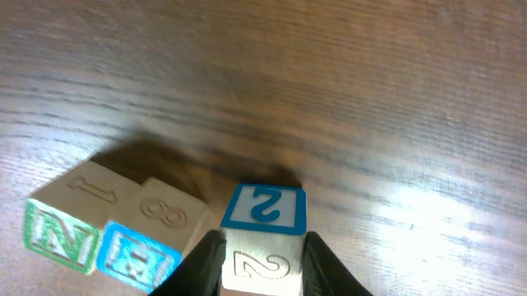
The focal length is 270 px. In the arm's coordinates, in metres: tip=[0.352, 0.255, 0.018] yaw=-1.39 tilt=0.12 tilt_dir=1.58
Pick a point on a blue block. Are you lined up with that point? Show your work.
Blue block: pixel (266, 209)
Going straight down, the gripper lands at: (260, 244)
Offset right in the image ~ 0.001 m
Offset up in the image ~ 0.012 m
Image right, in the arm's axes = (cos(yaw), sin(yaw)) = (cos(-1.39), sin(-1.39)) = (0.180, -0.984)
Image up, in the arm's axes = (-sin(yaw), cos(yaw)) = (0.984, 0.180)
Move = offset right * image right + offset up * image up = 0.001 * (0.180, -0.984) + 0.012 * (0.984, 0.180) = (0.012, 0.001) m
New position = tip + move = (0.352, 0.255) + (0.012, 0.001) = (0.364, 0.256) m
Distance to move = sqrt(0.012**2 + 0.001**2) = 0.012 m
Lined up (within 0.02 m)? 0.012 < 0.02, so yes
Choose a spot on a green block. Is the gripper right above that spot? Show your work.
Green block: pixel (61, 238)
Going straight down, the gripper lands at: (260, 244)
Offset right in the image ~ -0.077 m
Offset up in the image ~ -0.003 m
Image right, in the arm's axes = (cos(yaw), sin(yaw)) = (cos(-1.39), sin(-1.39)) = (0.180, -0.984)
Image up, in the arm's axes = (-sin(yaw), cos(yaw)) = (0.984, 0.180)
Move = offset right * image right + offset up * image up = -0.077 * (0.180, -0.984) + (-0.003) * (0.984, 0.180) = (-0.017, 0.075) m
New position = tip + move = (0.352, 0.255) + (-0.017, 0.075) = (0.335, 0.330) m
Distance to move = sqrt((-0.017)**2 + 0.075**2) = 0.077 m
Lined up (within 0.02 m)? 0.077 >= 0.02, so no
